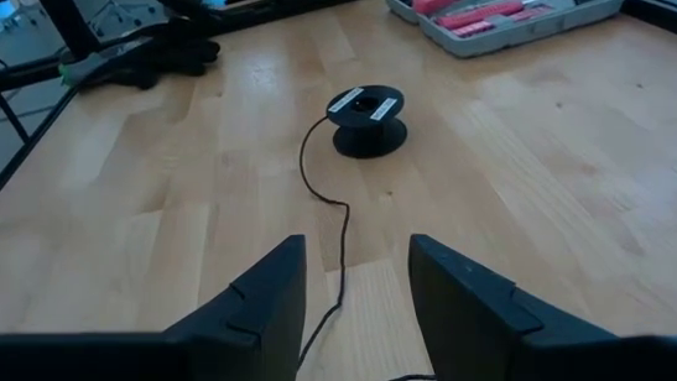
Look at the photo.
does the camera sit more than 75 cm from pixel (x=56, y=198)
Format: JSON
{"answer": false}
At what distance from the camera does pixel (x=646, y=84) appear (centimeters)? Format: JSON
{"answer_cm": 35.5}
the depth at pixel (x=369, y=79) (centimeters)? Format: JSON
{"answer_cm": 44.5}
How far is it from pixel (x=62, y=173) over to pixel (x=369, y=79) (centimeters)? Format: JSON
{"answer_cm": 33.9}
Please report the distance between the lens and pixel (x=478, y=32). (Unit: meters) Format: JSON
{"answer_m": 0.451}
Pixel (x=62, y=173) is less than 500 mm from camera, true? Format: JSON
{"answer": true}
